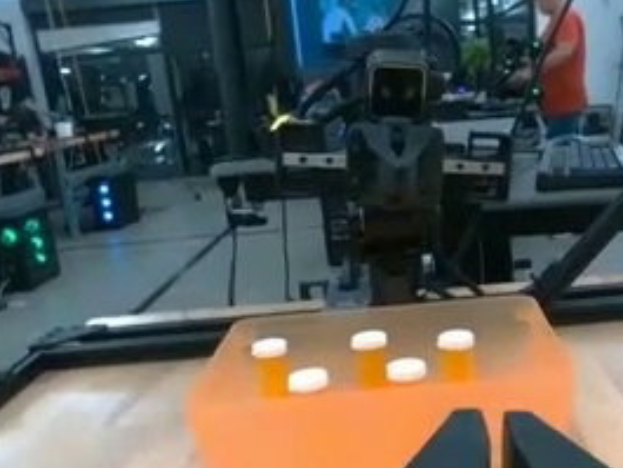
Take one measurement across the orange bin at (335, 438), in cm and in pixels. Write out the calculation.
Physical size ~ 24.1 cm
Opposite edges: (188, 413), (572, 378)
Size in pixels = sqrt((572 - 188)**2 + (413 - 378)**2) = 386 px
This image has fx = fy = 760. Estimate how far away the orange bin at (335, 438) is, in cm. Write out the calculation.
Distance from the camera = focal length * physical size / size in pixels = 760 * 24.1 / 386 = 47.5 cm
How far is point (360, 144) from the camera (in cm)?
55.5
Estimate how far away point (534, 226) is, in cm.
110.0
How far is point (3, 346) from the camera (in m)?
3.372
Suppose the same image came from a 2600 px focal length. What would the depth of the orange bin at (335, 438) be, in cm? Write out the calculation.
Distance from the camera = focal length * physical size / size in pixels = 2600 * 24.1 / 386 = 162.3 cm
